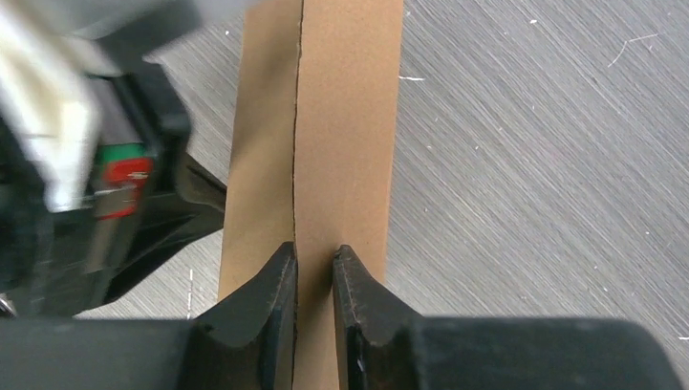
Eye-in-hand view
Input: distance from camera to the spot at pixel 309,369, in cm?
Output: roughly 14.0 cm
Input: Which lies at a shorter distance from the camera: the spot at pixel 500,155 or the spot at pixel 123,285?
Output: the spot at pixel 123,285
Input: Please report the distance between the lens and the spot at pixel 282,95. (Unit: cm)
Output: roughly 15.9 cm
Input: Looking at this photo, what's the depth of the spot at pixel 469,136, in cm?
Output: roughly 36.6 cm
Input: How far does the spot at pixel 309,369 sit from the spot at pixel 371,150, in cm?
Output: roughly 8.2 cm
Input: How distant is the spot at pixel 469,136 from the spot at pixel 500,155, in cm?
Output: roughly 3.2 cm
